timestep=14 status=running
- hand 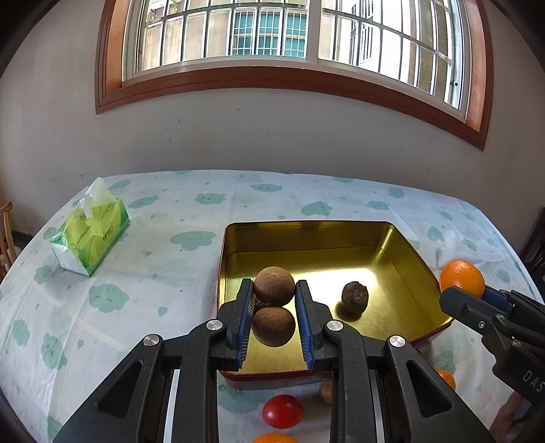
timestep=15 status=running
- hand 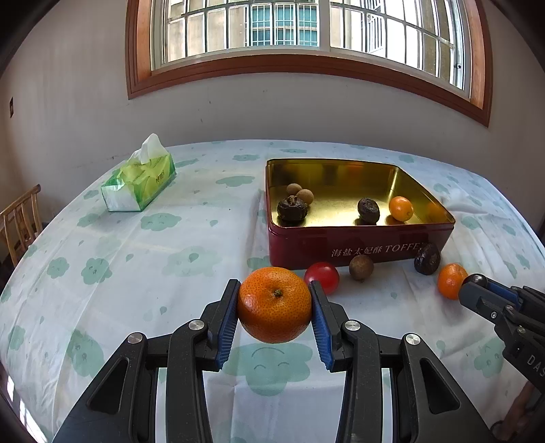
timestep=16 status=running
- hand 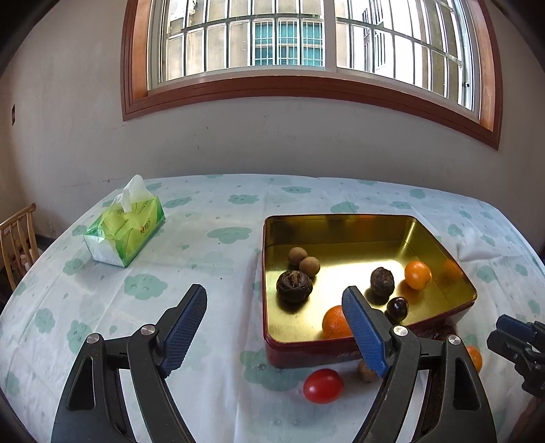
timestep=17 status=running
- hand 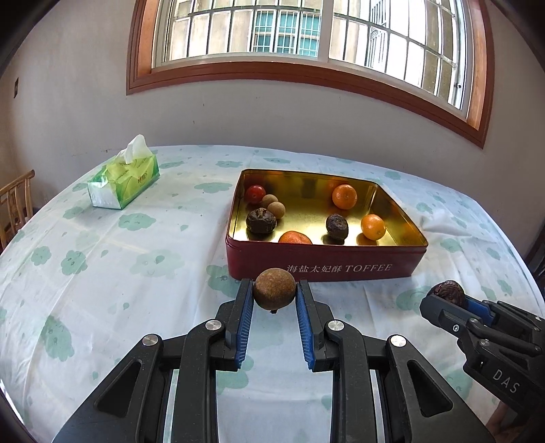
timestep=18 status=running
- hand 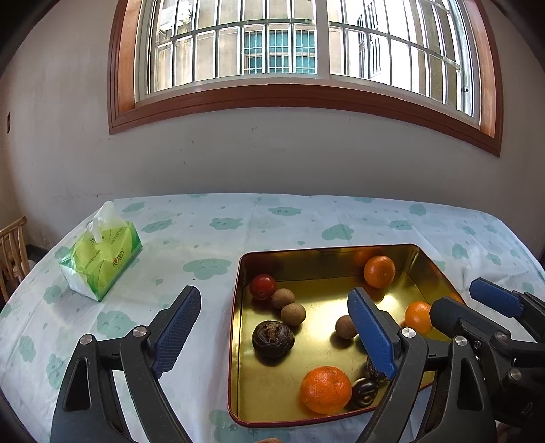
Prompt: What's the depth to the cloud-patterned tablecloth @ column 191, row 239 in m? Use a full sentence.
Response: The depth at the cloud-patterned tablecloth @ column 191, row 239 is 0.345 m.

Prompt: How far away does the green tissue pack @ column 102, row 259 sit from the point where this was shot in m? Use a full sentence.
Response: The camera is separated from the green tissue pack @ column 102, row 259 by 0.219 m.

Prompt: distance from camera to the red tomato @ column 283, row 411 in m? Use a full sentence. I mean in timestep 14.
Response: The red tomato @ column 283, row 411 has a depth from the camera of 0.110 m.

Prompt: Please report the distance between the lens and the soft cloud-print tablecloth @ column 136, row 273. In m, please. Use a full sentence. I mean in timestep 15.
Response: The camera's distance to the soft cloud-print tablecloth @ column 136, row 273 comes out to 0.198 m.

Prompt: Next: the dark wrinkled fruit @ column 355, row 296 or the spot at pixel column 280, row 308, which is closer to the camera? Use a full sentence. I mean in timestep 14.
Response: Comparing the dark wrinkled fruit @ column 355, row 296 with the spot at pixel column 280, row 308, the nearer to the camera is the spot at pixel column 280, row 308.

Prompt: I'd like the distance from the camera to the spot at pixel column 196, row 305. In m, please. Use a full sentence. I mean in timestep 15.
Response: From the lens, the spot at pixel column 196, row 305 is about 0.173 m away.

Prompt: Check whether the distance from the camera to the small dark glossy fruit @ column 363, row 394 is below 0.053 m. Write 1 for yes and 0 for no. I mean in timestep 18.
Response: 0

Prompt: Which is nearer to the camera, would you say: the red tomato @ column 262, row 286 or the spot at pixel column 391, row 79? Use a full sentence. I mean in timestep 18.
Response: Of the red tomato @ column 262, row 286 and the spot at pixel column 391, row 79, the one in front from the camera's view is the red tomato @ column 262, row 286.

